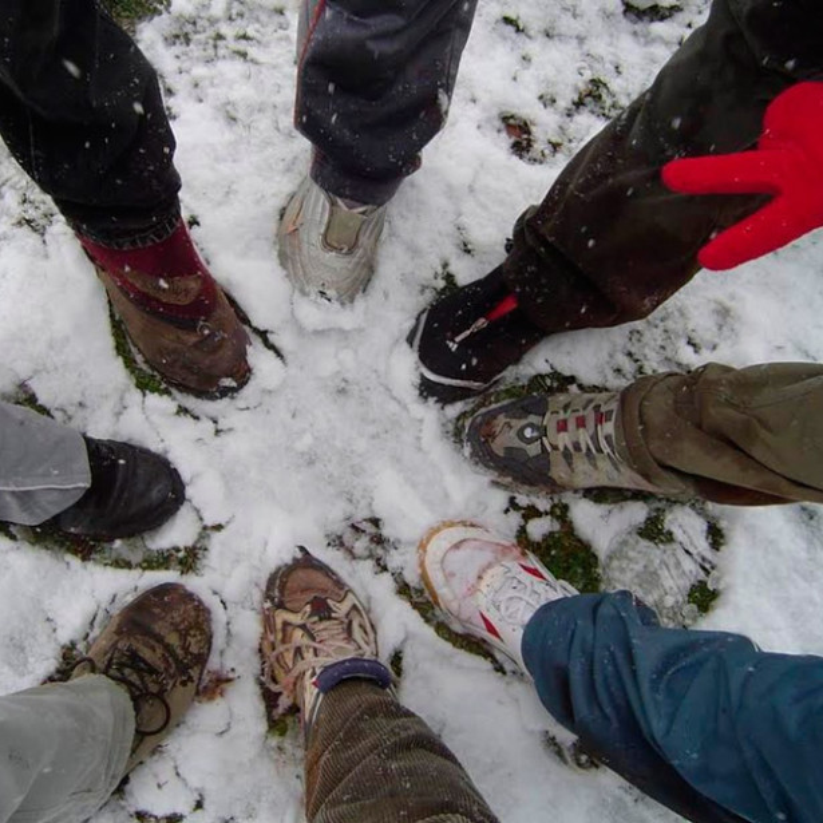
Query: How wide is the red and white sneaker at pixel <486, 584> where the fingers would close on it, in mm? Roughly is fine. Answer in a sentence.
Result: The red and white sneaker at pixel <486, 584> is approximately 112 mm in width.
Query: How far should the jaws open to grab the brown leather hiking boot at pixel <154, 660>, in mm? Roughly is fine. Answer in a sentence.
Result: The brown leather hiking boot at pixel <154, 660> measures 120 mm across.
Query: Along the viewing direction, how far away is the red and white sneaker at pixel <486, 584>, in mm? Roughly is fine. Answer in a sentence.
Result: The z-distance from the camera to the red and white sneaker at pixel <486, 584> is 859 mm.
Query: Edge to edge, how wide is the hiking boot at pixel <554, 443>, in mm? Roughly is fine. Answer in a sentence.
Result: For the hiking boot at pixel <554, 443>, the width is 106 mm.
